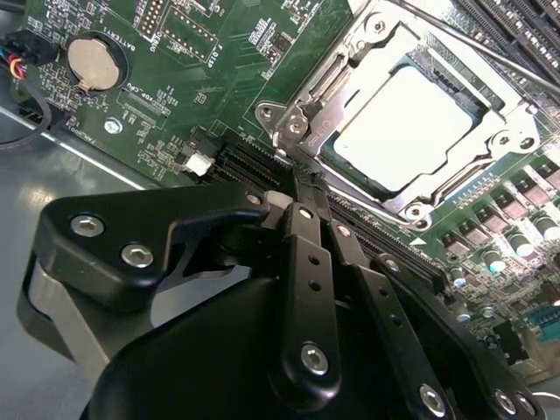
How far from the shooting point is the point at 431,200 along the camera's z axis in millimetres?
160

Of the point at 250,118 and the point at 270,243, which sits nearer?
the point at 270,243

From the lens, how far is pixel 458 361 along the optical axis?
0.287 ft

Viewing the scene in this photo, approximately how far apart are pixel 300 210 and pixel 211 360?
70 mm

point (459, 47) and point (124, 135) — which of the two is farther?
point (124, 135)

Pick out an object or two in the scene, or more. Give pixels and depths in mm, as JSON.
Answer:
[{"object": "cpu cover", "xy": [307, 114], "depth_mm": 139}, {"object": "round silver battery", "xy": [88, 64], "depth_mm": 134}]

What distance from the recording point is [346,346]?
0.258ft

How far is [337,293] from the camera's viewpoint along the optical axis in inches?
4.07

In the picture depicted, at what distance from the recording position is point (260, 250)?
112 millimetres

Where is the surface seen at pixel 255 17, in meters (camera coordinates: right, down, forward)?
(-0.008, -0.069, 0.125)

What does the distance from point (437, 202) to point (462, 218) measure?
0.067 ft

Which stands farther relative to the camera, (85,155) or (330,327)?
(85,155)

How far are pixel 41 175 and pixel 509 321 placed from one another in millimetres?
261

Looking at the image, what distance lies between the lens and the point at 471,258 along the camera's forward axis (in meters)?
0.184

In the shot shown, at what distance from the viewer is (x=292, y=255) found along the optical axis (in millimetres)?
90

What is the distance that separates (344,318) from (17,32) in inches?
6.04

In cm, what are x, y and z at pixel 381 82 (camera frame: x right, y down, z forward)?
(3.8, -4.6, 12.7)

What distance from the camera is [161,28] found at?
13.0cm
